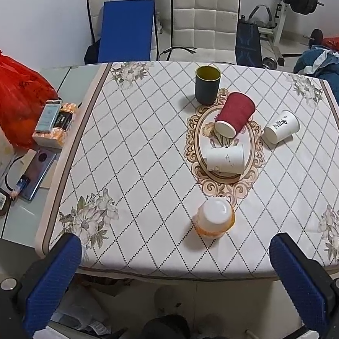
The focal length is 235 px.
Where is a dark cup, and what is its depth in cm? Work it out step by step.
Position in the image: (207, 85)
Edges: (195, 85), (219, 85)
Size in pixels = 219 − 195 = 24 px
Real size ≈ 6.5 cm
Distance = focal length × real size ÷ size in pixels = 235 × 6.5 ÷ 24 = 63.6 cm
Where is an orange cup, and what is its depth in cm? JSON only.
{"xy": [214, 217], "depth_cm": 42.6}
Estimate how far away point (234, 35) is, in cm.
123.8
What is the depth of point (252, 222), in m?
0.505
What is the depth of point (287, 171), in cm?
56.7
